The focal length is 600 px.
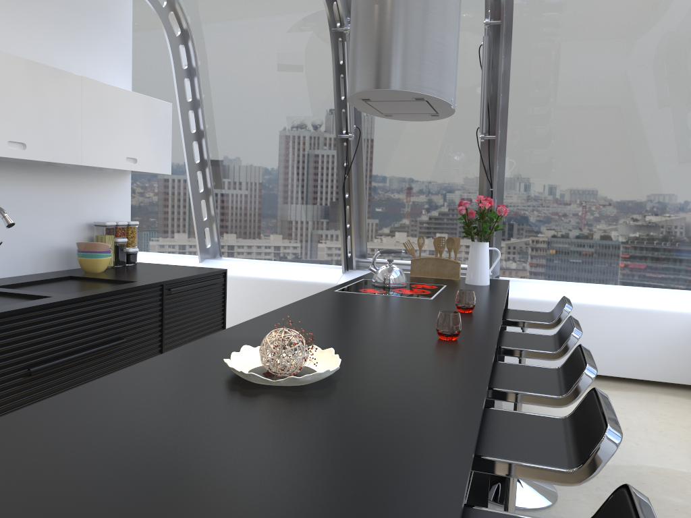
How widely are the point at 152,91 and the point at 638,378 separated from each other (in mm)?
5114

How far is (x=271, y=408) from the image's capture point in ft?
4.73

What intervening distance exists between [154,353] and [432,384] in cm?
231

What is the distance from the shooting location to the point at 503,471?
1.47 metres

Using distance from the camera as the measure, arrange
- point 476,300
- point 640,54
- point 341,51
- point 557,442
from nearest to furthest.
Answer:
1. point 557,442
2. point 476,300
3. point 640,54
4. point 341,51

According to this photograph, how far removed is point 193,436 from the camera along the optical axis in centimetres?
125

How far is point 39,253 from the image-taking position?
12.1 feet

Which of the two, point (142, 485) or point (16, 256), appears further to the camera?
point (16, 256)

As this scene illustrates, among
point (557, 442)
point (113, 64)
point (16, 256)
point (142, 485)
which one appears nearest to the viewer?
point (142, 485)

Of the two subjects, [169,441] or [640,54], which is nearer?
[169,441]

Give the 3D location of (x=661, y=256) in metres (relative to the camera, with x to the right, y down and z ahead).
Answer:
(2.68, -0.02, 5.08)

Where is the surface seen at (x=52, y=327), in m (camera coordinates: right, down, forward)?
(-1.34, 0.31, 2.75)

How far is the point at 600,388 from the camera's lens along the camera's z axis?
470 cm

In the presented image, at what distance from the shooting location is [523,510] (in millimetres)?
2722

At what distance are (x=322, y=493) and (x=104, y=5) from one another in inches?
161

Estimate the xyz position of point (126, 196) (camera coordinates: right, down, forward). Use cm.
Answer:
(-163, -47, 446)

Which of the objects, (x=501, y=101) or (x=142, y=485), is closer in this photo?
(x=142, y=485)

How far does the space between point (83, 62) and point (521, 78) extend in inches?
131

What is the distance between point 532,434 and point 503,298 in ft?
5.98

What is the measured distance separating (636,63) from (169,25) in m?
3.92

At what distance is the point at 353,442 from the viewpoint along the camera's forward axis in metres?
1.25

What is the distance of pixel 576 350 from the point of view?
2290 millimetres

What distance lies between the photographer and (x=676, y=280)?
5.11 metres
